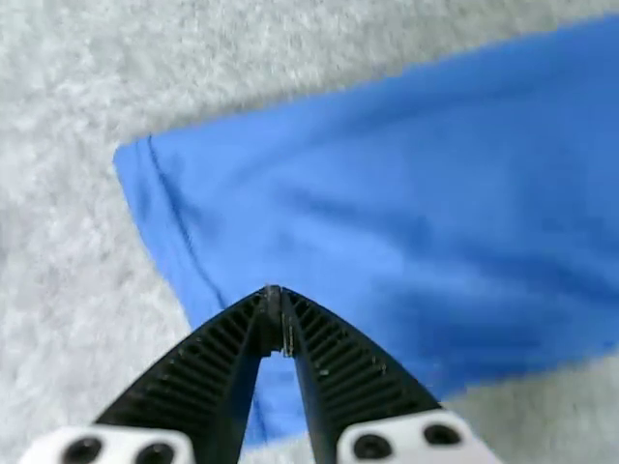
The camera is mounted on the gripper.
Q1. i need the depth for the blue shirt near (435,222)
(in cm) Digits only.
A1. 19.7

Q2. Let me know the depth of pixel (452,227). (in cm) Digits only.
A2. 19.8

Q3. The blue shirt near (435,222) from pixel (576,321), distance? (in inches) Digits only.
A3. 3.3

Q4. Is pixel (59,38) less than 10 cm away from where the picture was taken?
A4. no

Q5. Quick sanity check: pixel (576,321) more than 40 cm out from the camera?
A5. no

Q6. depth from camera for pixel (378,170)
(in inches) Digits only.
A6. 7.6

